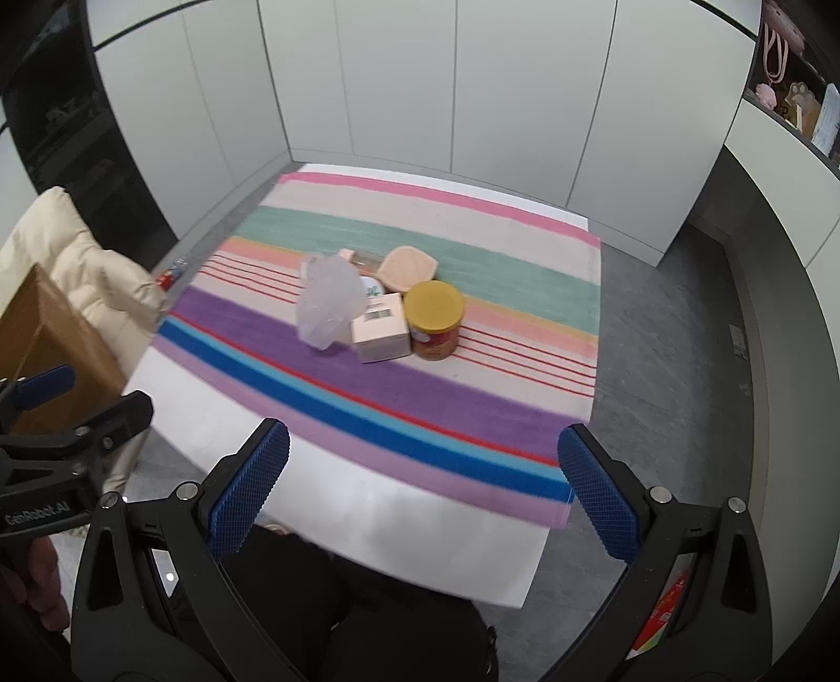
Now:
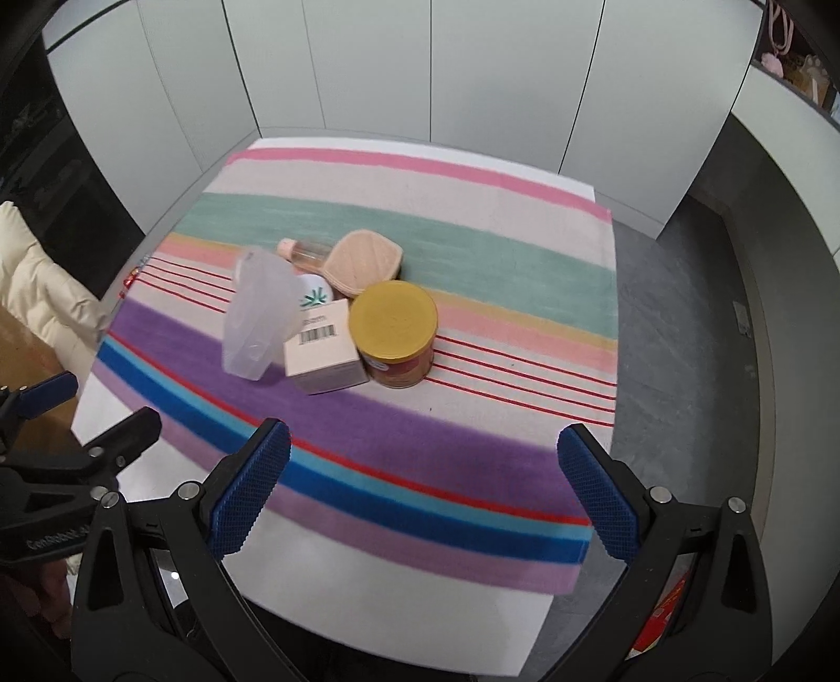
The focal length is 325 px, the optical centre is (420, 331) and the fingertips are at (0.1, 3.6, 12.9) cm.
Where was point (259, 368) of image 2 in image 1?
[329, 339]
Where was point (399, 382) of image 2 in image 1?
[434, 353]
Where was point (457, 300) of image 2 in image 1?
[476, 301]
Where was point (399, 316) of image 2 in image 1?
[439, 303]
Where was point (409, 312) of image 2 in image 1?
[446, 301]
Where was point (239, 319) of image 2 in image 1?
[316, 302]
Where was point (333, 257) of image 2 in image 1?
[385, 265]
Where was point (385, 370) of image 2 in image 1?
[426, 341]
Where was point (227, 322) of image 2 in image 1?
[301, 305]
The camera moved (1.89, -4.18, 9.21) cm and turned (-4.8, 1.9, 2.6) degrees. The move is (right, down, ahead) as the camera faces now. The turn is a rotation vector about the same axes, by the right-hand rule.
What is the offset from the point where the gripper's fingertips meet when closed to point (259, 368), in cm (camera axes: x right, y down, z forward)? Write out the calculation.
Same point in image 1: (329, 339)
Lens distortion: too large to triangulate
Depth ~ 21.7 cm
Right of the camera ~ -11.9 cm
Down from the camera ~ 2.7 cm
From the fingertips = (right, down, depth) - fingertips = (-11.9, 2.7, 21.7) - (0.1, 3.6, 12.9) = (-12.0, -0.9, 8.8) cm
Would the fingertips close on that exact spot? no
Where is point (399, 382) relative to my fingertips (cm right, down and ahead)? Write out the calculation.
Same point in image 1: (434, 353)
Lens distortion: small
With the camera's turn undone = (434, 353) rotated by (4.8, -1.9, -2.6) degrees = (424, 325)
Shift in y = 325 - 382 = -57 px
Pixels from centre = 325 - 331 = -6 px
Depth = (focal length * move down - pixels from centre * move ahead) / shift = (325 * (-4.18) - (-6) * 9.21) / (-57) = (-1358.5 - (-55.26)) / (-57) = -1303.24 / (-57) = 22.9 cm
Right of the camera = (x - centre x) * depth / focal length = (399 - 420) * 22.9 / 325 = -1.5 cm
Down from the camera = (y - centre y) * depth / focal length = (382 - 331) * 22.9 / 325 = 3.6 cm
From the fingertips = (right, down, depth) - fingertips = (-1.5, 3.6, 22.9) - (0.1, 3.6, 12.9) = (-1.6, 0.0, 10.0) cm
Would the fingertips close on that exact spot? no
